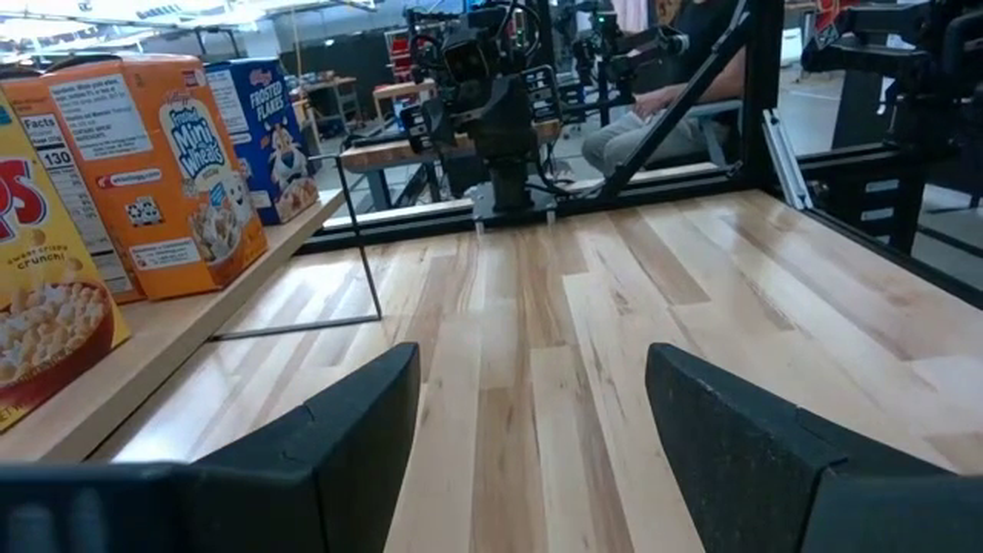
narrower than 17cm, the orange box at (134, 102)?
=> Yes.
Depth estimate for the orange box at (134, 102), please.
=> 0.236m.
